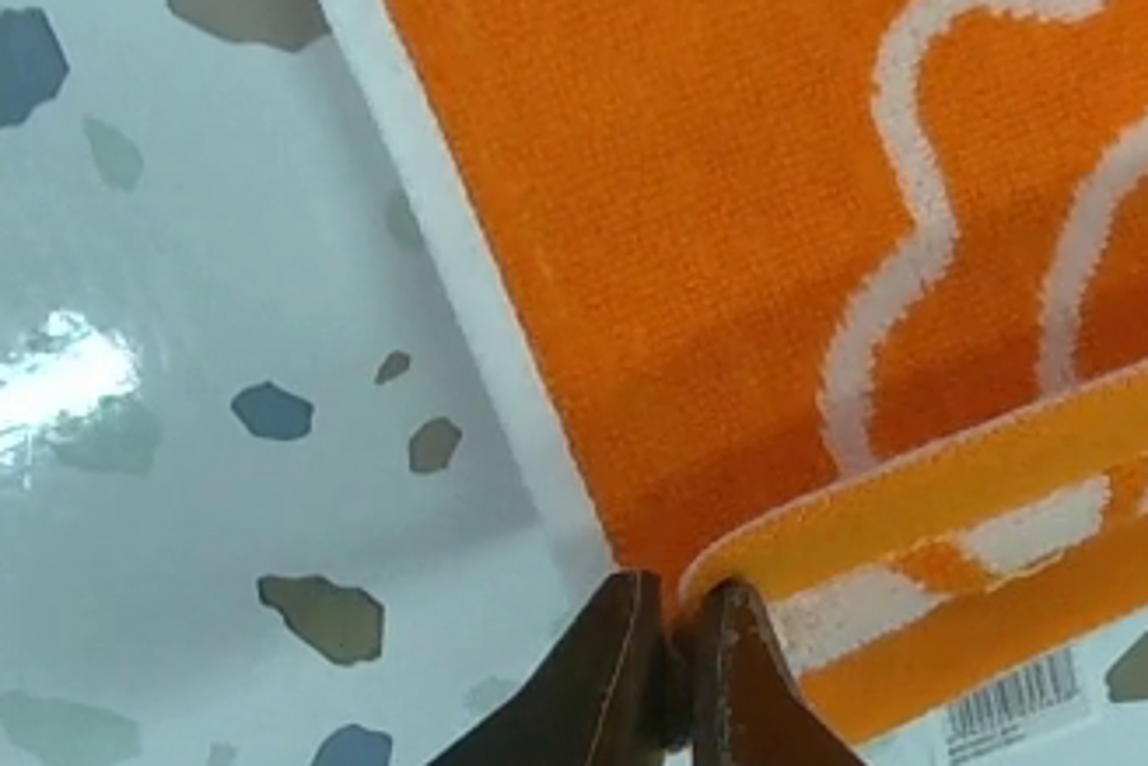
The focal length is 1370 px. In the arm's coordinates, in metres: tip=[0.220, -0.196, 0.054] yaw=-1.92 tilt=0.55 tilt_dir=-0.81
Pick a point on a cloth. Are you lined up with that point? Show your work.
Cloth: pixel (1030, 43)
Going straight down, the gripper lands at: (629, 497)
Gap right in the image ~ 0.054 m
Gap up in the image ~ 0.055 m
Image right, in the arm's axes = (cos(yaw), sin(yaw)) = (cos(-1.92), sin(-1.92)) = (-0.342, -0.940)
Image up, in the arm's axes = (-sin(yaw), cos(yaw)) = (0.940, -0.342)
Move = gap right * image right + gap up * image up = 0.054 * (-0.342, -0.940) + 0.055 * (0.940, -0.342) = (0.033, -0.070) m
Target = tip + move = (0.220, -0.196) + (0.033, -0.070) = (0.253, -0.266) m
Distance to move = sqrt(0.033**2 + (-0.070)**2) = 0.077 m
Lined up (within 0.02 m)? 0.077 >= 0.02, so no
